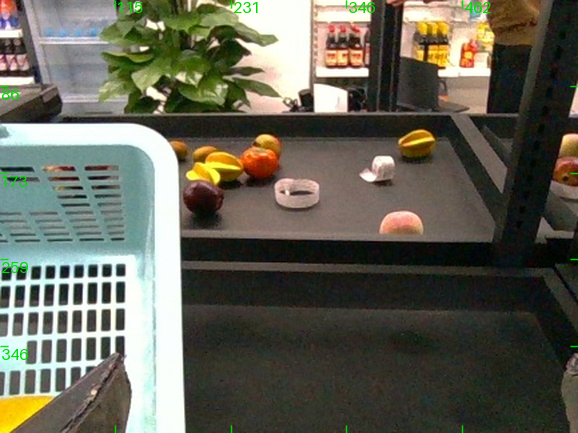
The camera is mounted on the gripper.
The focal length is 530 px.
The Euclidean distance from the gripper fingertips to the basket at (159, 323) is 10 in.
